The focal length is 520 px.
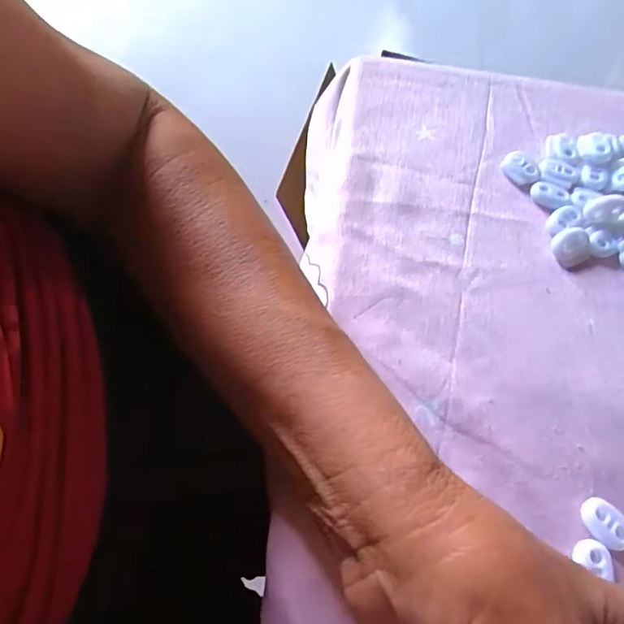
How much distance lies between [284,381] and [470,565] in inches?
3.27

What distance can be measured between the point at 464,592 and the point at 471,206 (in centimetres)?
21.3

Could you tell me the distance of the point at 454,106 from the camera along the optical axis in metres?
0.33

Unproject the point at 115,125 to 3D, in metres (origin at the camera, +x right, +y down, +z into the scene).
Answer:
(-0.083, -0.079, 0.221)

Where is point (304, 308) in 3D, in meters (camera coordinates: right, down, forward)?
(-0.003, -0.001, 0.199)

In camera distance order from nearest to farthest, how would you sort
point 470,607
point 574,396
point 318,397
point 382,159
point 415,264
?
1. point 470,607
2. point 318,397
3. point 574,396
4. point 415,264
5. point 382,159

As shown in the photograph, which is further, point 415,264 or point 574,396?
point 415,264

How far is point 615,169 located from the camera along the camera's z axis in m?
0.30

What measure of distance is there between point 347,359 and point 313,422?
26 mm

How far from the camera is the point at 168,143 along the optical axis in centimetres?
23.5

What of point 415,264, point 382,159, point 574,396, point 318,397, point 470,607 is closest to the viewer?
point 470,607

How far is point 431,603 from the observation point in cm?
14.3

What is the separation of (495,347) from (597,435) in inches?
2.35

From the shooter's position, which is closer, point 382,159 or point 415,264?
point 415,264

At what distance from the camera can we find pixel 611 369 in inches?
10.07

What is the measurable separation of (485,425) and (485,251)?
0.318 feet

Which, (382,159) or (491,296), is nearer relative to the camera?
(491,296)

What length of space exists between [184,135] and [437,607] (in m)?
0.21

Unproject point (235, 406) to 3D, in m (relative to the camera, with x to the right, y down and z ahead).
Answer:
(-0.031, 0.039, 0.213)

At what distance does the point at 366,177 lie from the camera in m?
0.30

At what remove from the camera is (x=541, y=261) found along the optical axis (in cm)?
28.4

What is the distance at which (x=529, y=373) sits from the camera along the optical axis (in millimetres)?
251

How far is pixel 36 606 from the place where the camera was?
0.18 meters
